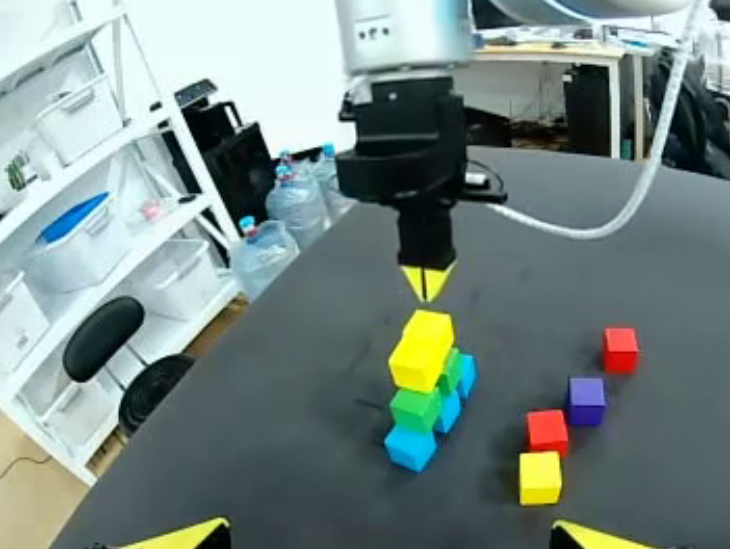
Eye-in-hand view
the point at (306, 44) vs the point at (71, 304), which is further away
The point at (306, 44)
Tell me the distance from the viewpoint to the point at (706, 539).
Approximately 8.2 in
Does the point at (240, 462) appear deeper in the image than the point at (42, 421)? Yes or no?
No
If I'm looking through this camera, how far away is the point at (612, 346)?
Approximately 13.8 in
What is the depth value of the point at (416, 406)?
Approximately 12.7 in
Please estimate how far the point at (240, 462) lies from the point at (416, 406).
Approximately 7.8 in
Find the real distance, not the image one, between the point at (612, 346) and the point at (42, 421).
Approximately 66.4 in
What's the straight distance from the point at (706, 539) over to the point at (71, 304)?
Approximately 67.3 in
